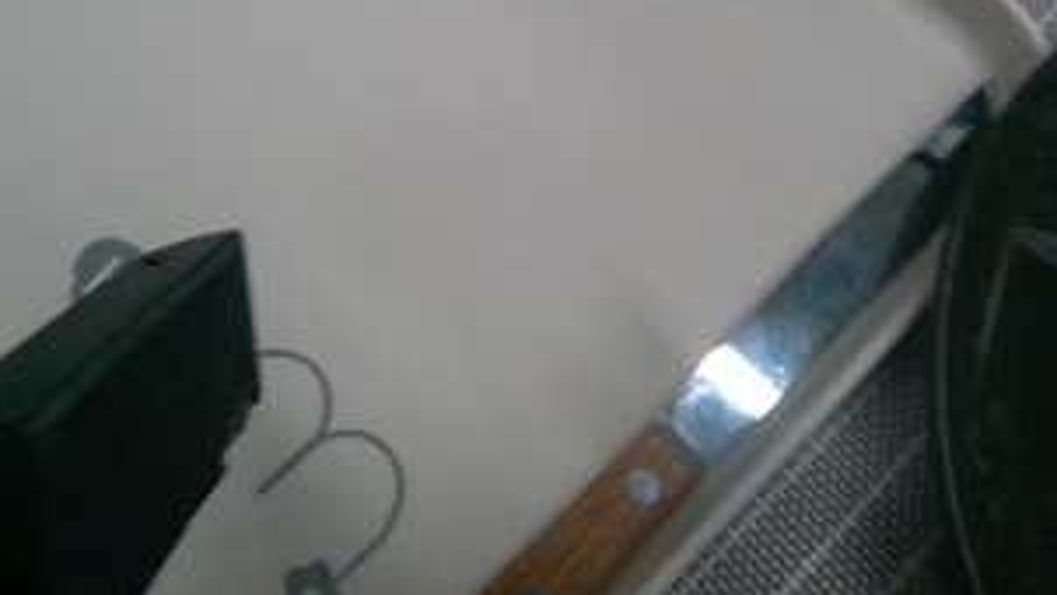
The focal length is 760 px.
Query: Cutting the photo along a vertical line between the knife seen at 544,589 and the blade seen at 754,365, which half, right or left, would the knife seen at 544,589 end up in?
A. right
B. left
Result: B
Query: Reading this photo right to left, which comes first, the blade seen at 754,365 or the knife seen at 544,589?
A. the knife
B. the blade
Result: B
